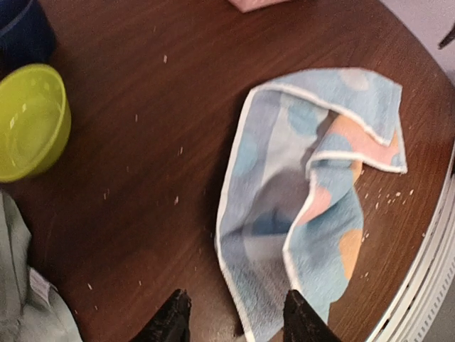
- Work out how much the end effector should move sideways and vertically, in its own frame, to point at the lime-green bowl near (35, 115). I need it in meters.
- Left by 0.21 meters and up by 0.07 meters
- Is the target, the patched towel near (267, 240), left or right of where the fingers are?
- Right
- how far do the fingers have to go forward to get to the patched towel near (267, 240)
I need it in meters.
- 0.11 meters
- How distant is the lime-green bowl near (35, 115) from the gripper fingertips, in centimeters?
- 26 centimeters
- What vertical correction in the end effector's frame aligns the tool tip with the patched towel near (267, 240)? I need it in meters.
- Down by 0.05 meters
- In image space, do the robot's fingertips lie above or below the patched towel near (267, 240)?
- Below
